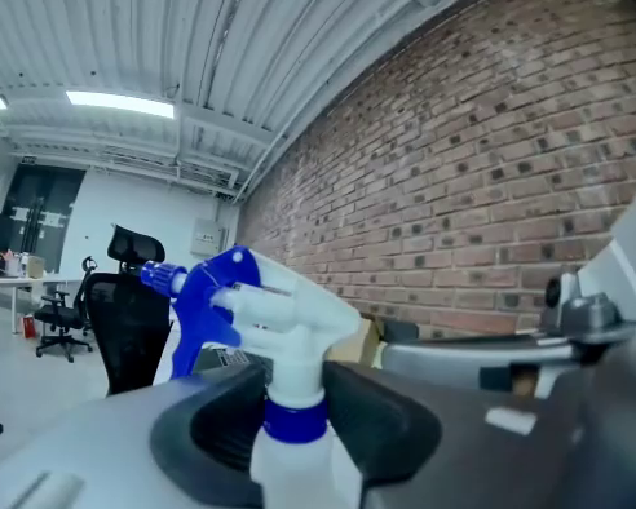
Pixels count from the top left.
Compute the depth of the point at column 423, row 328 in camera coordinates. -> 1.9 feet
Which one is more in the foreground, the point at column 309, row 177 or the point at column 217, row 240? -> the point at column 309, row 177
From the camera's viewpoint, is the point at column 185, row 122 closer in than the point at column 158, row 178? -> yes
Roughly how far is the point at column 423, row 328 from the point at column 217, row 240 in the actual scene? -> 10.1 feet
The point at column 445, row 261: more than 4 feet from the lens or not? -> no
